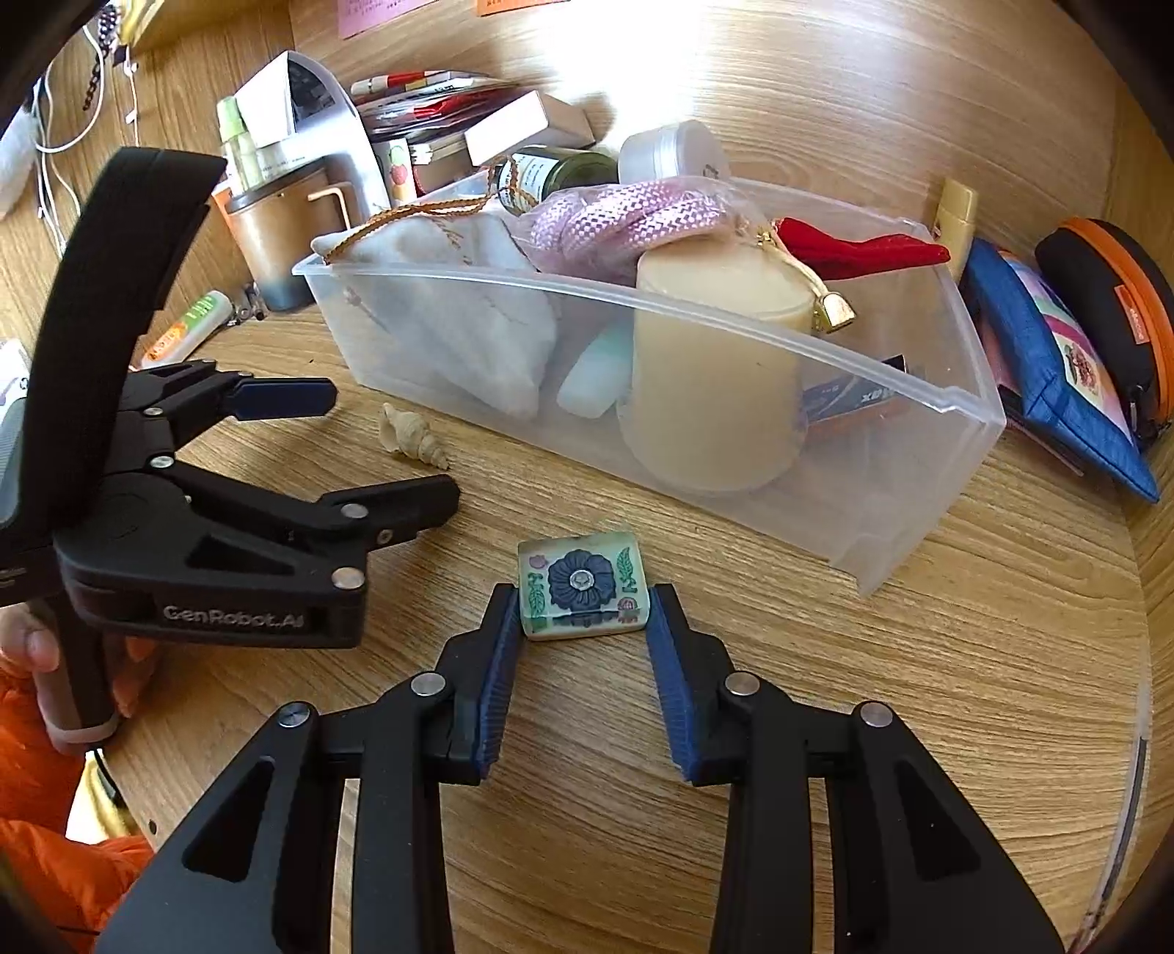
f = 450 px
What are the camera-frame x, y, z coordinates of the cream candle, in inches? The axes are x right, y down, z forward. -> (1.2, -1.1, 4.0)
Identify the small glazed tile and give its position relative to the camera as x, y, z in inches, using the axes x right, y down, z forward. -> (0.0, 1.1, 4.9)
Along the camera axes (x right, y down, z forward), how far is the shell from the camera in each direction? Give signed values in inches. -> (-2.6, -0.8, 6.6)
